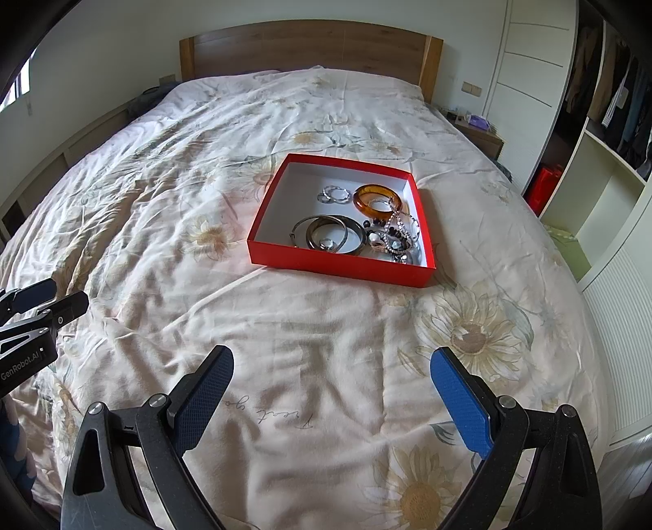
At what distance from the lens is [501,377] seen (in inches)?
8.05

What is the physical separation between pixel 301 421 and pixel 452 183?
456 millimetres

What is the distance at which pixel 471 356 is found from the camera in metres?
0.223

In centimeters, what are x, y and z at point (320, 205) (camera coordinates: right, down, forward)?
(-1.7, -10.4, 35.3)

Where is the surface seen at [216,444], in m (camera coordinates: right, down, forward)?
(-0.093, 0.134, 0.154)

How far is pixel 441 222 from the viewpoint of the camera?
0.341 metres

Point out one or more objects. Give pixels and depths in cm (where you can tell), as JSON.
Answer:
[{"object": "wooden headboard", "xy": [310, 49]}, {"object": "nightstand", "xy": [481, 135], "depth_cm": 127.5}, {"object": "red box", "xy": [334, 261], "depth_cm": 25.8}, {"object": "amber bangle", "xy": [361, 204]}, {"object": "crumpled sunflower-print cover", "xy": [204, 204], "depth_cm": 34.2}]

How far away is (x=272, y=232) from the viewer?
30.8 cm

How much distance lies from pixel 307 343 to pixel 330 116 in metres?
0.717

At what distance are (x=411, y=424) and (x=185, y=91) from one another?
68.48 inches

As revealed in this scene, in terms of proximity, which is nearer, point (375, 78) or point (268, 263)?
point (268, 263)

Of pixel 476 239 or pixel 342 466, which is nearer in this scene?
pixel 342 466

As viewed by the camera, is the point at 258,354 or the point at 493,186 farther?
the point at 493,186

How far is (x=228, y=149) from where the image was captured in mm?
477

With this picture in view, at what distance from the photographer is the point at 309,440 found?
16.5cm

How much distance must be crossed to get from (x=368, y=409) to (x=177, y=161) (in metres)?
0.563

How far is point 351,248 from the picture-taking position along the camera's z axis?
0.305 meters

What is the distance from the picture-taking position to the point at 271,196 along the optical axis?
0.311 metres
